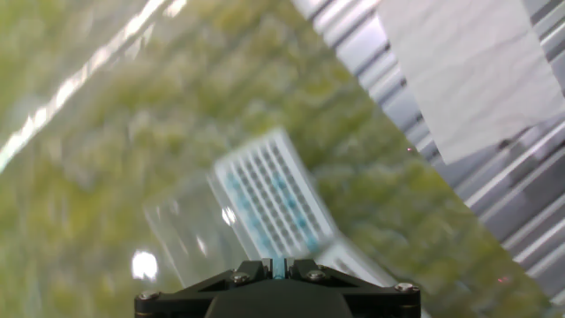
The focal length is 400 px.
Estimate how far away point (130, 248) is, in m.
0.48
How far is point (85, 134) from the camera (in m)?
0.48
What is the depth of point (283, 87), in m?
0.45
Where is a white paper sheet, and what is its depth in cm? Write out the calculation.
Location: (483, 84)
Edges: (409, 85), (531, 30)
Size in the image = sqrt((531 - 409)^2 + (85 - 30)^2) = 134 px
Actual size: about 13.4 cm
Distance = focal length * actual size / size in the image = 400 * 13.4 / 134 = 40.0 cm
